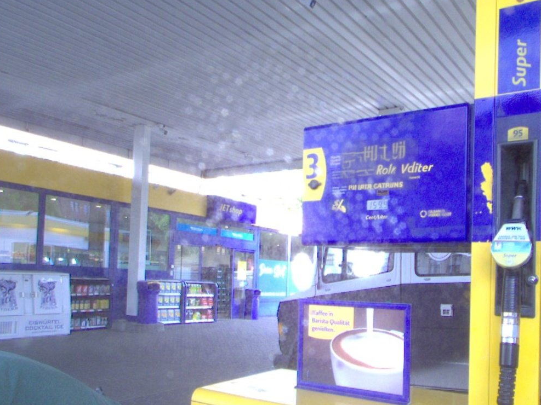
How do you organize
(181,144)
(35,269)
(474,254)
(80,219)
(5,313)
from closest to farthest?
1. (474,254)
2. (5,313)
3. (35,269)
4. (181,144)
5. (80,219)

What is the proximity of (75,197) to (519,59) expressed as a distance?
12.0 metres

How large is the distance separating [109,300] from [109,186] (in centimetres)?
257

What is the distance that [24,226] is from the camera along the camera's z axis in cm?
1606

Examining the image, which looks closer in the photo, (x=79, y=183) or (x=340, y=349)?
(x=340, y=349)

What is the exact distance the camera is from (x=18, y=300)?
10001 mm

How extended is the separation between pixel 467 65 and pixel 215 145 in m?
13.6

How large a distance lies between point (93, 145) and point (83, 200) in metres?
2.53

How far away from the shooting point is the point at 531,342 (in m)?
4.67

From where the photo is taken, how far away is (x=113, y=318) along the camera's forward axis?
12.2 meters

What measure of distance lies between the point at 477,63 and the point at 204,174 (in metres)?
17.0

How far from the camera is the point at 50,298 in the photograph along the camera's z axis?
34.6 feet

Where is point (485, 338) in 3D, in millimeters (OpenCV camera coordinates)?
(2051, 1249, 4956)

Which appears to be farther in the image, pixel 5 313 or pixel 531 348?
pixel 5 313

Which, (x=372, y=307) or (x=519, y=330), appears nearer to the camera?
(x=519, y=330)

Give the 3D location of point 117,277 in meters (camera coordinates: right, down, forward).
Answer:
(-3.68, 1.77, 13.03)

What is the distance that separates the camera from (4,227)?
51.3ft

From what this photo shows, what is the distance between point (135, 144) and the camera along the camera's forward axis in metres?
12.9

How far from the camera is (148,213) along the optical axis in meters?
12.7

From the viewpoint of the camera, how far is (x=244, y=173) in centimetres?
1708

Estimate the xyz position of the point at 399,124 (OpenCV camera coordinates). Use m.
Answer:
(0.32, -0.18, 1.33)

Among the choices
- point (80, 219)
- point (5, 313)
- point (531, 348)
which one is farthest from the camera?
point (80, 219)

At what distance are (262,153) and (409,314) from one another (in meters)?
10.3
